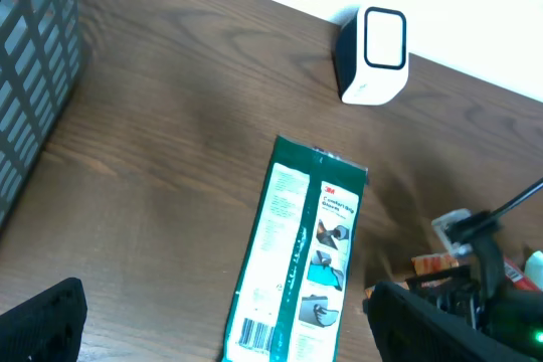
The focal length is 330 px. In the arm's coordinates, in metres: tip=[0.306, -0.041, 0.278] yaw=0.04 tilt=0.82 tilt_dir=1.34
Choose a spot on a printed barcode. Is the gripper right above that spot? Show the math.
Printed barcode: pixel (255, 338)
Going straight down, the gripper lands at: (152, 293)
Error right in the image ≈ 0.115 m
Error up in the image ≈ -0.047 m
Image right, in the arm's axes = (cos(yaw), sin(yaw)) = (cos(0.04), sin(0.04)) = (0.999, 0.040)
Image up, in the arm's axes = (-sin(yaw), cos(yaw)) = (-0.040, 0.999)
Move = error right × image right + error up × image up = 0.115 × (0.999, 0.040) + (-0.047) × (-0.040, 0.999) = (0.117, -0.042) m
New position = tip + move = (0.306, -0.041) + (0.117, -0.042) = (0.423, -0.083) m
Length of the move = √(0.117² + (-0.042)²) = 0.124 m
Lined up (within 0.02 m)? 0.124 ≥ 0.02, so no
